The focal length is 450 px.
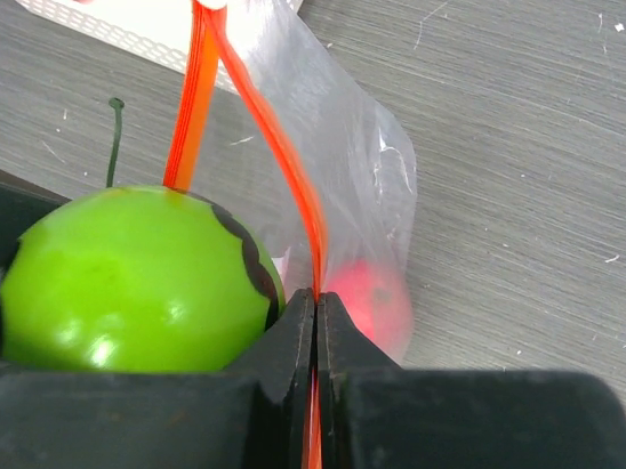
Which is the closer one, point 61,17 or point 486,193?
point 486,193

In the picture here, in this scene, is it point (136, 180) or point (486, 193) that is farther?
point (136, 180)

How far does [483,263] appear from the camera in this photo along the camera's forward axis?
0.384 metres

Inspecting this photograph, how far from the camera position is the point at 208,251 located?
0.115 metres

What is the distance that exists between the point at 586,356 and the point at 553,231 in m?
0.108

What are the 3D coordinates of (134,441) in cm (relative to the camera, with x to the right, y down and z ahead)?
(-1.3, 1.5, 3.1)

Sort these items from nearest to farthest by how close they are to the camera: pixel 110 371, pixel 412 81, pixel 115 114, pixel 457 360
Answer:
pixel 110 371
pixel 457 360
pixel 412 81
pixel 115 114

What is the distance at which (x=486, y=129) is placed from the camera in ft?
1.315

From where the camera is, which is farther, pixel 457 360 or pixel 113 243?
pixel 457 360

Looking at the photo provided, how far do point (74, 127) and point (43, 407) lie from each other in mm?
486

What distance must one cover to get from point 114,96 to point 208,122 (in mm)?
103

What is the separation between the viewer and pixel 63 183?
444 millimetres

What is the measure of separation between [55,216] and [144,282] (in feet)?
0.116

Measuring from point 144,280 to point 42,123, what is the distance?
43.9 centimetres

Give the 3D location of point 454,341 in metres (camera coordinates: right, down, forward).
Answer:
(0.121, 0.092, 0.378)

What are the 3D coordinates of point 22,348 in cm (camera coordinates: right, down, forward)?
(-6.5, 2.6, 10.0)

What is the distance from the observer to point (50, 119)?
1.495 feet

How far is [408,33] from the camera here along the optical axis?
0.423 metres

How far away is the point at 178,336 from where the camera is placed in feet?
0.343

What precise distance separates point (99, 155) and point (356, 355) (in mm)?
427

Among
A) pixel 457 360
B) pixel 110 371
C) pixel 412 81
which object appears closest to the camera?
pixel 110 371

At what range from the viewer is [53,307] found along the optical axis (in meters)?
0.100

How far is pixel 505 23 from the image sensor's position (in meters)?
0.413
